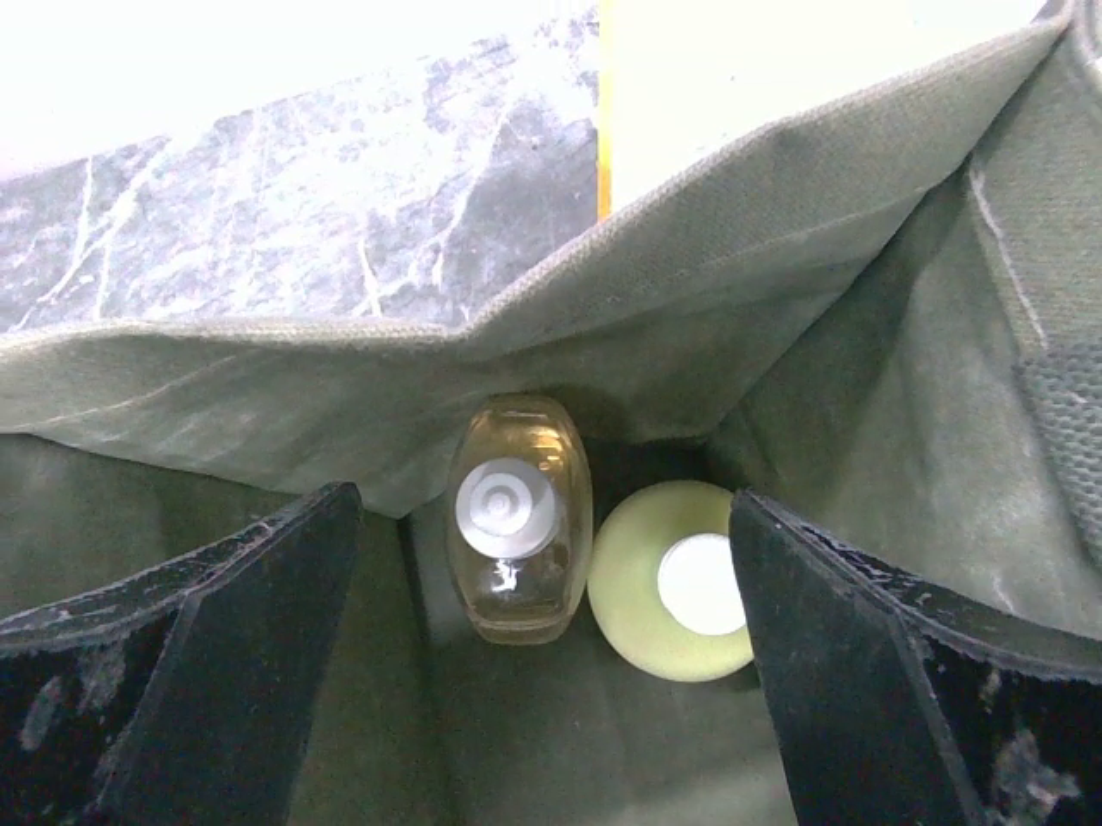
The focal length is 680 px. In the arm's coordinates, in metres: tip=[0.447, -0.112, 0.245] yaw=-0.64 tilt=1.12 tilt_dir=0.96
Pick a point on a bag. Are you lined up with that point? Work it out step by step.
Bag: pixel (839, 326)
Spot straight below the gripper: (566, 527)
Gap right in the picture ≈ 0.075 m
Gap up in the picture ≈ 0.051 m
Picture right, in the arm's axes = (cos(yaw), sin(yaw)) = (cos(-0.64), sin(-0.64)) = (0.802, -0.597)
Picture up, in the arm's axes = (-sin(yaw), cos(yaw)) = (0.597, 0.802)
Move = gap right · picture right + gap up · picture up = 0.075 · (0.802, -0.597) + 0.051 · (0.597, 0.802) = (0.091, -0.004) m
New position = tip + move = (0.447, -0.112) + (0.091, -0.004) = (0.538, -0.116) m
Length of the move = √(0.091² + (-0.004)²) = 0.091 m
Lined up (within 0.02 m)? 0.091 ≥ 0.02, so no
